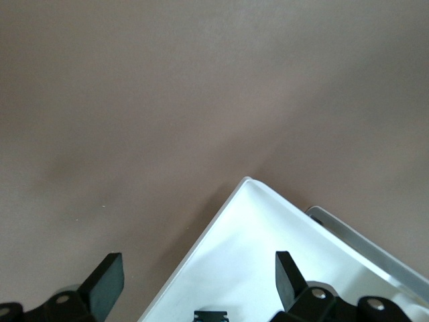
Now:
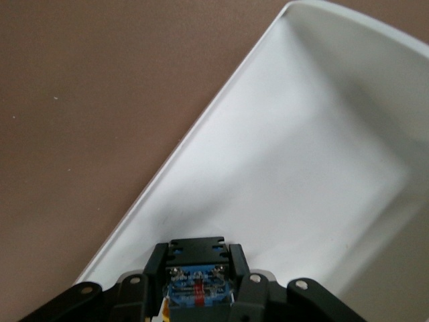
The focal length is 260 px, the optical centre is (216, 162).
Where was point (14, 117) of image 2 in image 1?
[78, 220]
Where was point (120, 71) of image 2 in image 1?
[146, 186]
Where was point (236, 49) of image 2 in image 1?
[226, 166]
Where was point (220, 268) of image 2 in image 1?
out of view
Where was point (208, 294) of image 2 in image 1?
out of view
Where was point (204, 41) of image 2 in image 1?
[203, 163]
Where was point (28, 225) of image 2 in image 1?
hidden
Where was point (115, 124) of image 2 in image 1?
[144, 220]
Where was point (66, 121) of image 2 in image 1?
[111, 221]
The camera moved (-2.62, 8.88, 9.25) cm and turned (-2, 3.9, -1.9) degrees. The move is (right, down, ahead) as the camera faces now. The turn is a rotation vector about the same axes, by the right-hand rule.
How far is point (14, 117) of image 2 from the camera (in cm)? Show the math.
Match in image 1: (78, 220)
Lens distortion: small
With the camera's turn undone = (78, 220) rotated by (2, -3.9, 1.9) degrees = (54, 208)
Disparity in y = 208 - 117 = 91 px
Pixels from centre = 208 - 162 = 46 px
Depth = (focal length * move down - pixels from centre * move ahead) / disparity = (260 * 8.88 - 46 * 9.25) / 91 = (2308.8 - 425.5) / 91 = 1883.3 / 91 = 20.7 cm
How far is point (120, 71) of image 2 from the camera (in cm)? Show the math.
Match in image 1: (146, 186)
Lens distortion: small
With the camera's turn undone = (146, 186) rotated by (2, -3.9, 1.9) degrees = (126, 175)
Disparity in y = 175 - 71 = 104 px
Pixels from centre = 175 - 162 = 13 px
Depth = (focal length * move down - pixels from centre * move ahead) / disparity = (260 * 8.88 - 13 * 9.25) / 104 = (2308.8 - 120.25) / 104 = 2188.55 / 104 = 21.0 cm
